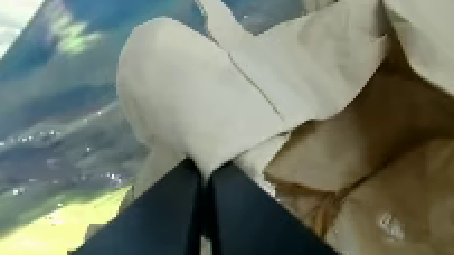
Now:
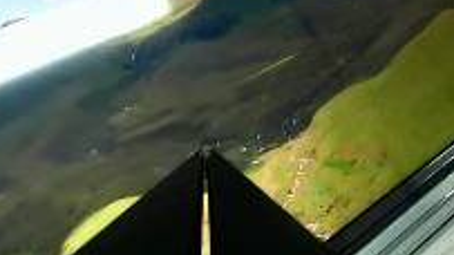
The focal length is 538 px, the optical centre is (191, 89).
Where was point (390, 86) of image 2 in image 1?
out of view
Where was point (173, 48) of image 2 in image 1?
out of view
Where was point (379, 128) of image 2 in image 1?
out of view
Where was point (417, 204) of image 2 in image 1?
out of view
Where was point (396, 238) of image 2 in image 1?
out of view
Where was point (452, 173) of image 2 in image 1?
out of view
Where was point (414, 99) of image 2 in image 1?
out of view
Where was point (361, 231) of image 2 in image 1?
out of view
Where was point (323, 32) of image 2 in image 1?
out of view
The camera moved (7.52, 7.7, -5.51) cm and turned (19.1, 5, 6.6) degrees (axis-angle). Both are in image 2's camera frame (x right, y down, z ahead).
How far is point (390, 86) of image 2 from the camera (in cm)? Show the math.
Same point in image 1: out of view, so can't triangulate
Depth by eye ≈ 66.2 cm
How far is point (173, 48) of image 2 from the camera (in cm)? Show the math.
Same point in image 1: out of view, so can't triangulate
Depth by eye ≈ 58.8 cm
